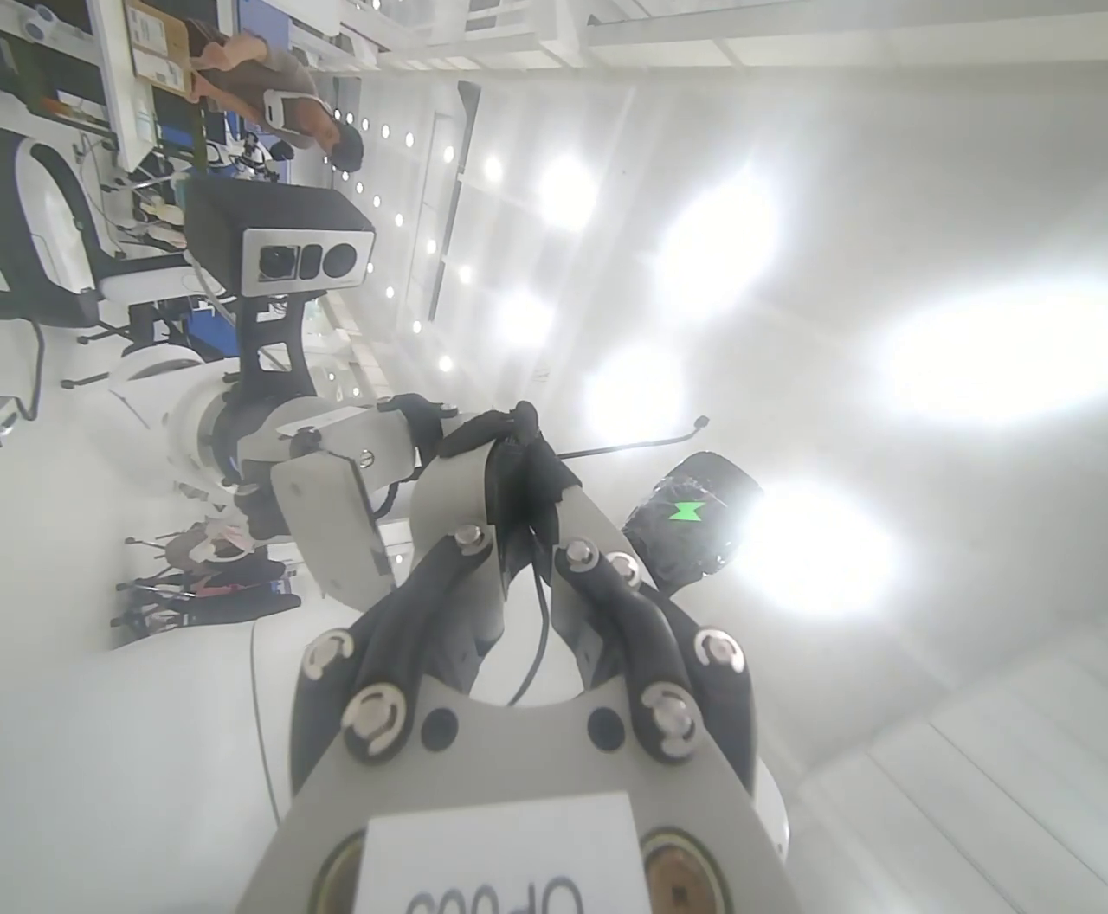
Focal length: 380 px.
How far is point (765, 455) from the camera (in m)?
2.386
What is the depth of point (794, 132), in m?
2.080
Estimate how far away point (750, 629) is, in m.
2.534
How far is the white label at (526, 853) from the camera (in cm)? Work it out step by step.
Physical size: about 3.6 cm
Opposite edges: (364, 853), (640, 853)
Size in the image = 640 - 364 = 276 px
Distance = focal length * physical size / size in the image = 380 * 3.6 / 276 = 5.0 cm
